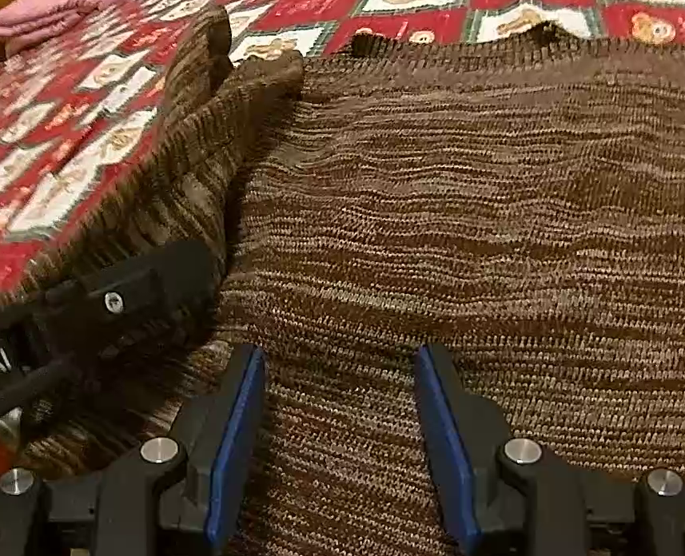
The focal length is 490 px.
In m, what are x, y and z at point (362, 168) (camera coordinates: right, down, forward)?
(0.007, -0.040, 0.178)

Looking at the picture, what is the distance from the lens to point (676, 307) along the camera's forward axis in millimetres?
106

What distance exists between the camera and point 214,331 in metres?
0.151

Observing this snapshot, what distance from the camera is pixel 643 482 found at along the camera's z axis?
7.0 centimetres

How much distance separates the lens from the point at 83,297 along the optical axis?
125 millimetres

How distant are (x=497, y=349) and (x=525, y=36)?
199 mm

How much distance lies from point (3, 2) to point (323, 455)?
1766 mm

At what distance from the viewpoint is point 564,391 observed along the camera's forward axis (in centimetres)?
10.6

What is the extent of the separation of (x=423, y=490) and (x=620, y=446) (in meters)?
0.046

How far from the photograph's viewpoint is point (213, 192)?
0.561ft

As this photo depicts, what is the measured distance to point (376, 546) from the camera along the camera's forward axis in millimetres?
102

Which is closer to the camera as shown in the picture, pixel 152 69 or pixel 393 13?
pixel 393 13

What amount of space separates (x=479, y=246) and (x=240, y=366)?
2.97 inches

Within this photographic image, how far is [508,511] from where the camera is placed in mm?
69

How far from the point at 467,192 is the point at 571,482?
0.340 ft

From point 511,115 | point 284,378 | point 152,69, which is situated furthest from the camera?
point 152,69

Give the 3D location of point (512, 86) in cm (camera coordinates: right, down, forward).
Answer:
(7.3, -8.0, 18.9)

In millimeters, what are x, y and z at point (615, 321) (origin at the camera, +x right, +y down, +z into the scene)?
(68, 12, 110)

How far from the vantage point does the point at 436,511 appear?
102 millimetres

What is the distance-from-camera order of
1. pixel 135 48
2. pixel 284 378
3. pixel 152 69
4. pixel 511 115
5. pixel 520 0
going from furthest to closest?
pixel 135 48
pixel 152 69
pixel 520 0
pixel 511 115
pixel 284 378

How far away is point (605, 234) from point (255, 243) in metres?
0.114

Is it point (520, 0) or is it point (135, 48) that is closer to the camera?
point (520, 0)

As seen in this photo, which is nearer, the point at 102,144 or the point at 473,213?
the point at 473,213
